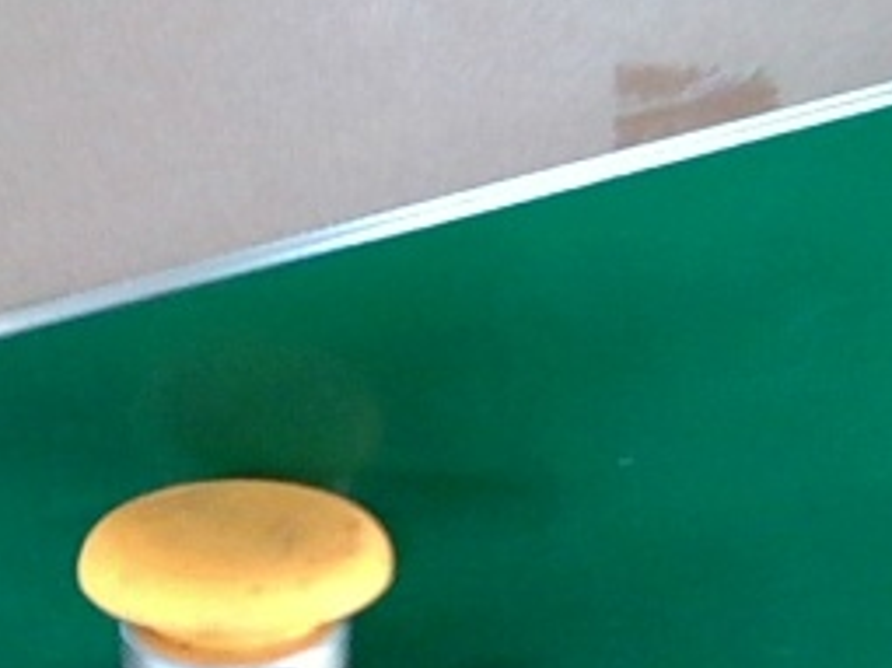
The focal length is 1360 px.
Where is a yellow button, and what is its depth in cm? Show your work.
Location: (239, 578)
Endpoints: (78, 573), (393, 573)
Apparent size = 393 - 78 = 315 px
True size ≈ 3.8 cm
Depth = focal length * true size / apparent size = 1360 * 3.8 / 315 = 16.4 cm
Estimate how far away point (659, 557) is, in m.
0.185
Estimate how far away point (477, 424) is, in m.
0.185
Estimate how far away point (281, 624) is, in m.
0.154
